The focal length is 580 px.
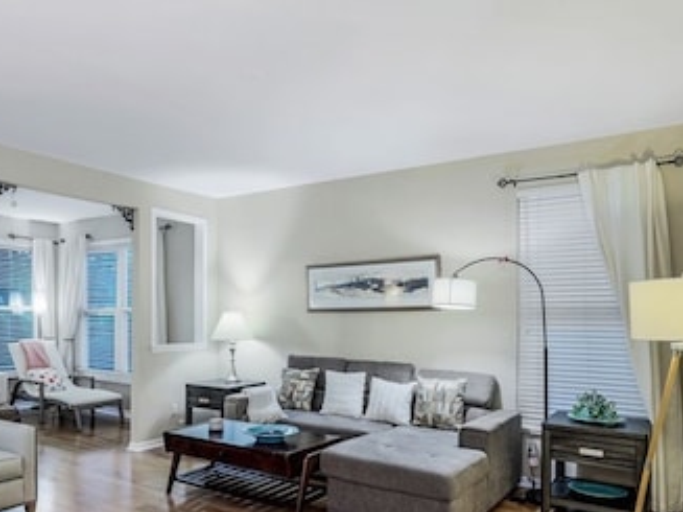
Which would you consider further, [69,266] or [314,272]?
[69,266]

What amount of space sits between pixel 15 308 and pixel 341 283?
4.64 meters

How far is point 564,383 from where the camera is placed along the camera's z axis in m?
4.18

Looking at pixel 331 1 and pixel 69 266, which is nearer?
pixel 331 1

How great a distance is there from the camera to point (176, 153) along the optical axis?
456 centimetres

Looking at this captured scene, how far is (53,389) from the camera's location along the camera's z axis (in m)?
6.25

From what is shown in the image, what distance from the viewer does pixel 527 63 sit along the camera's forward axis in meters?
3.11

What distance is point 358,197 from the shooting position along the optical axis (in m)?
5.29

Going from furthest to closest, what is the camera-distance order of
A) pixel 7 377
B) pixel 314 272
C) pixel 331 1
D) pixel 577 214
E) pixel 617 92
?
1. pixel 7 377
2. pixel 314 272
3. pixel 577 214
4. pixel 617 92
5. pixel 331 1

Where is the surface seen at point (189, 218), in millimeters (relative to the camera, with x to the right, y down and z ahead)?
(-1568, -361, 5881)

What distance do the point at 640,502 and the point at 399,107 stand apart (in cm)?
257

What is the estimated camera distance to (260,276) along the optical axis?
581 centimetres

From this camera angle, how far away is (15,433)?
10.9 ft

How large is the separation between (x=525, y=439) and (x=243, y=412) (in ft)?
7.10

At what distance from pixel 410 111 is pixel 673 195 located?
5.96 feet

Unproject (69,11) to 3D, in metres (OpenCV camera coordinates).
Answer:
(-1.14, -1.00, 2.49)

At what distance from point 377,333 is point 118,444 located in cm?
280

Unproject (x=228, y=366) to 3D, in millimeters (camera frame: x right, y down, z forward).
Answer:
(-1216, 1194, 5998)

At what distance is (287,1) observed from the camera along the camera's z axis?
2.46m

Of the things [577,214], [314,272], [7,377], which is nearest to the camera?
[577,214]

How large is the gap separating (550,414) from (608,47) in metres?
2.38

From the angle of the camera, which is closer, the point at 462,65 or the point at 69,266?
the point at 462,65

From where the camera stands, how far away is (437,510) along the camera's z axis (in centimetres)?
304
